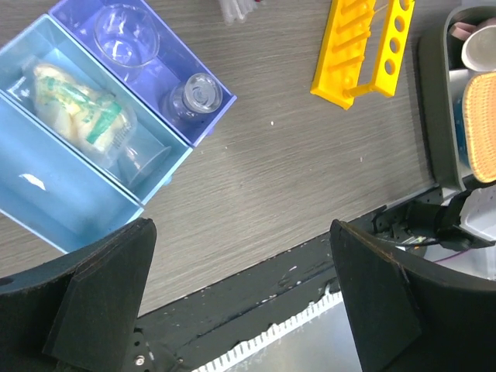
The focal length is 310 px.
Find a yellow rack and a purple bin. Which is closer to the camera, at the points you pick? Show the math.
Yellow rack: pixel (346, 62), depth ≈ 42.6 cm
Purple bin: pixel (174, 63), depth ≈ 34.5 cm
Compare the depths: 34.5 < 42.6
Closer: purple bin
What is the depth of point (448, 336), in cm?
6.4
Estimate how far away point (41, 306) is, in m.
0.066
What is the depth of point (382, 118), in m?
0.541
